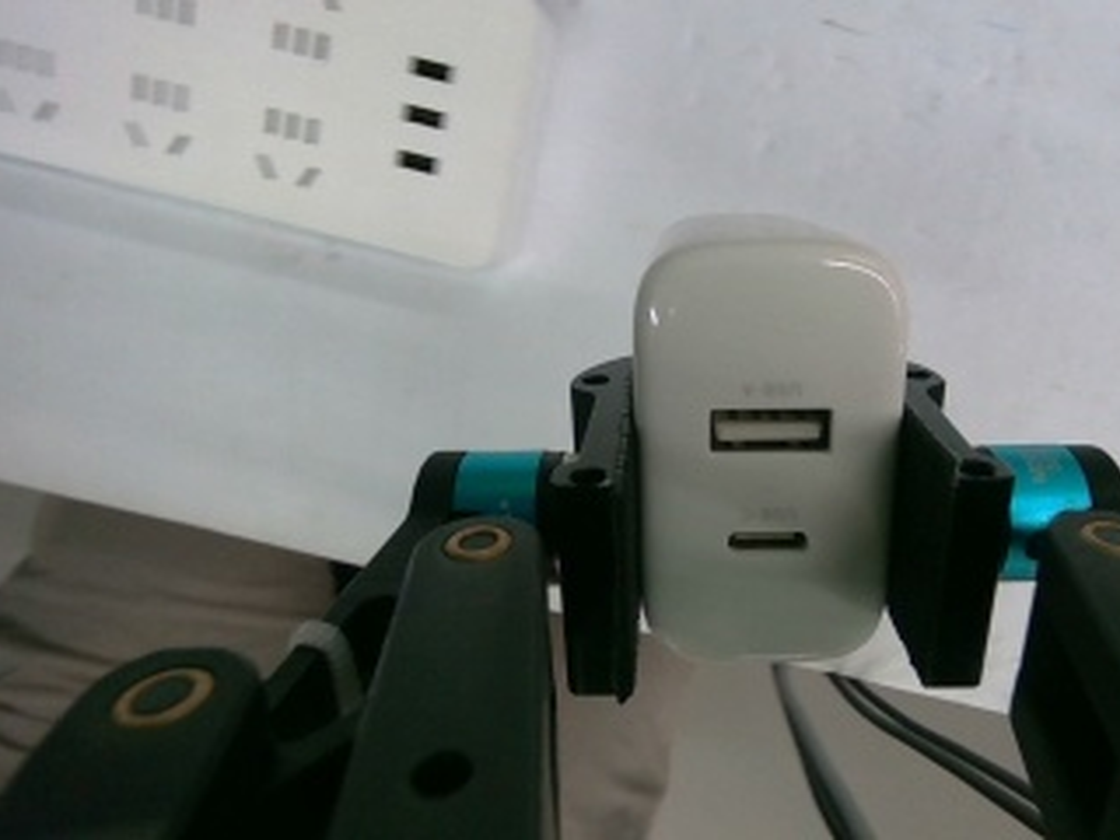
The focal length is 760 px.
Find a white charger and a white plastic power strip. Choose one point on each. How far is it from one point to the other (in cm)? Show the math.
White charger: at (771, 320), depth ≈ 9.0 cm
White plastic power strip: at (327, 113), depth ≈ 23.7 cm
Gap across the image ≈ 14.7 cm
Depth gap = 23.7 − 9.0 = 14.7 cm
Distance = √(gap across the image² + depth gap²) = √(14.7² + 14.7²) = 20.8 cm
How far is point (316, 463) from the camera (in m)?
0.30
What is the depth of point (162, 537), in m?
0.45
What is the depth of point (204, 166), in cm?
24.2
